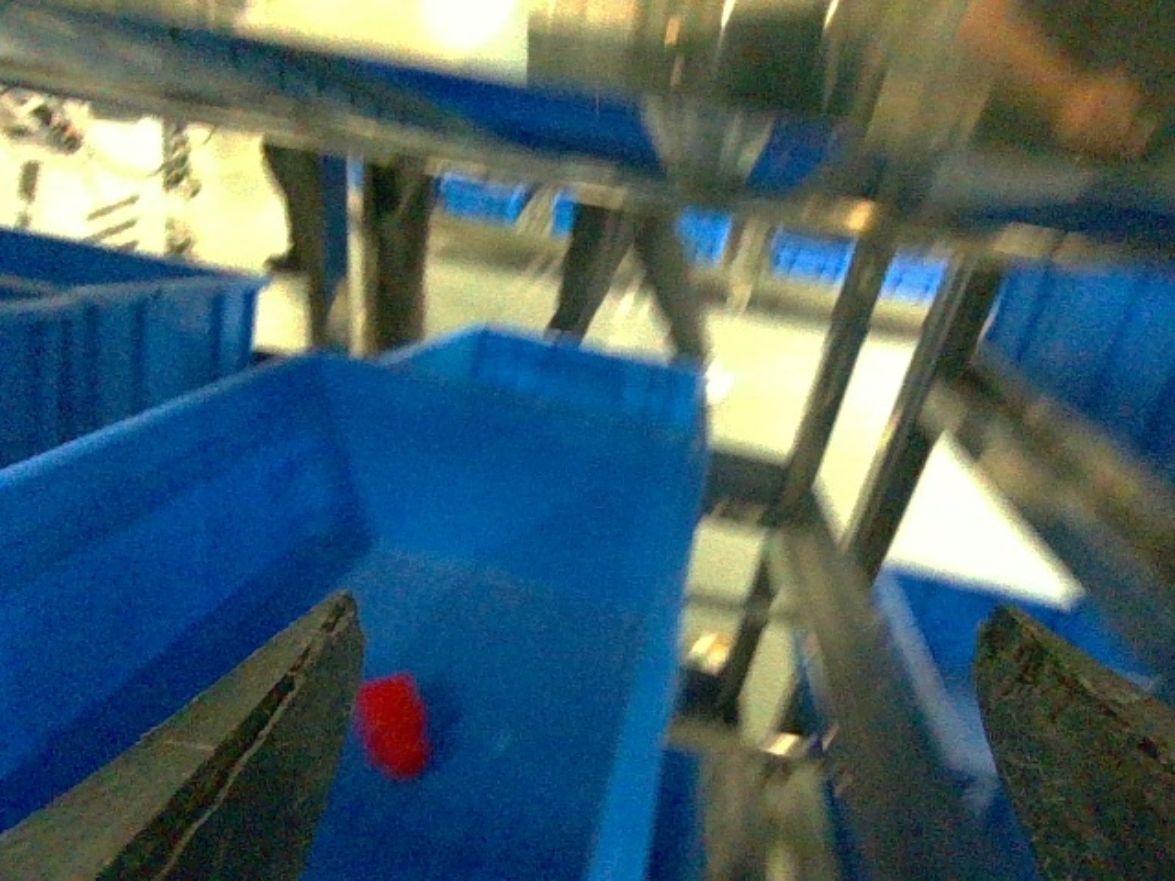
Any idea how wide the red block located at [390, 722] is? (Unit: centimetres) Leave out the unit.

4.2

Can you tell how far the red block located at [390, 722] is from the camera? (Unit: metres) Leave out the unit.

0.427

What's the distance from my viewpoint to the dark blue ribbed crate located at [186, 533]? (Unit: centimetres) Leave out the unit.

46.9

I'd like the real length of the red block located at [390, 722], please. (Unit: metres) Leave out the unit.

0.059

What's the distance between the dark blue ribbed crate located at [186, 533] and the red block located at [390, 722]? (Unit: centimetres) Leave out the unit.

18.3

